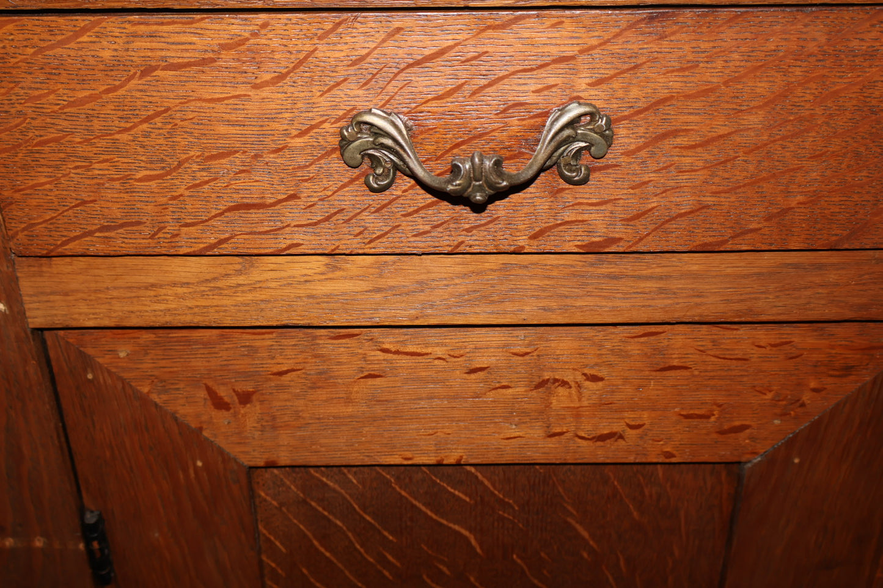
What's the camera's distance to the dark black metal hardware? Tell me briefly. I'd say 371 mm.
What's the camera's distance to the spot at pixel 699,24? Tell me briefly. I'd say 286 mm.
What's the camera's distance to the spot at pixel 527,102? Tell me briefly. I'd say 296 mm.
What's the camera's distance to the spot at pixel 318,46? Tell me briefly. I'd say 288 mm.
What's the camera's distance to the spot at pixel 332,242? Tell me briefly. I'd say 317 mm.
